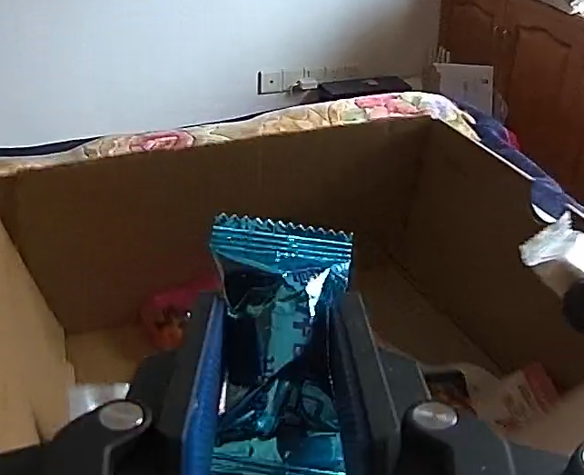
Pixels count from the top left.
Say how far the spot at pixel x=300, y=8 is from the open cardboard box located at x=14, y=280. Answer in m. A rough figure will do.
1.8m
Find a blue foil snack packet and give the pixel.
x=281, y=289
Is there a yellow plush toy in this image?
no
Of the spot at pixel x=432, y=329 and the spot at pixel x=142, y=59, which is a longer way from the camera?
the spot at pixel x=142, y=59
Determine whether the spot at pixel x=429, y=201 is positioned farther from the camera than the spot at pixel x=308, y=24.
no
